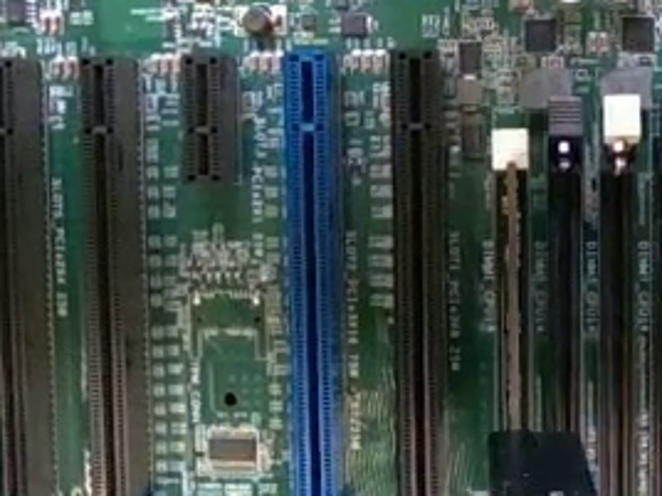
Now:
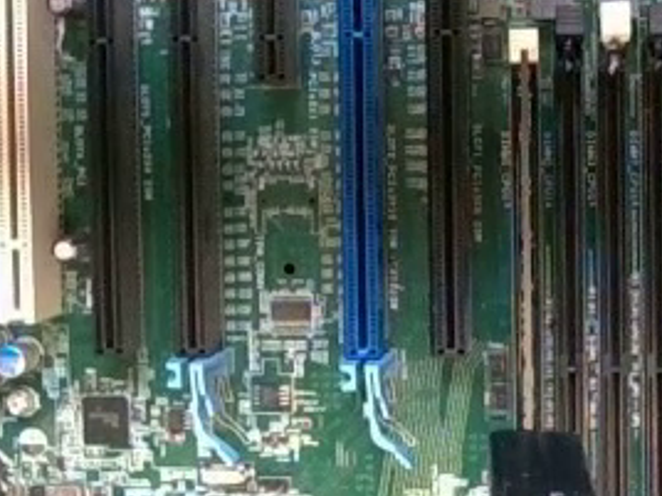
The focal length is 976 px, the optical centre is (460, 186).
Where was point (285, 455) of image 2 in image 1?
out of view
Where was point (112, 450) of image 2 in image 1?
out of view
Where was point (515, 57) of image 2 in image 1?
[499, 163]
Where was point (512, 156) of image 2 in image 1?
[497, 271]
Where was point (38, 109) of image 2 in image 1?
out of view
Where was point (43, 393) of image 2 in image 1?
out of view
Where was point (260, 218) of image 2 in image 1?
[196, 339]
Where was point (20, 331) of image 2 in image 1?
out of view
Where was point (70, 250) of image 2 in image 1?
out of view
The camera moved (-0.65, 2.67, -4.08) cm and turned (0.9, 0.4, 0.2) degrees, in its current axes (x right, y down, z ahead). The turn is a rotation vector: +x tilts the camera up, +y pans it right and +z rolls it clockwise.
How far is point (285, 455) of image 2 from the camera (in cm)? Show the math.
In image 1: out of view, so can't triangulate
Estimated depth ≈ 23.9 cm
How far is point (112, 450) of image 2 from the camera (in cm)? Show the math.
In image 1: out of view, so can't triangulate
Estimated depth ≈ 24.3 cm
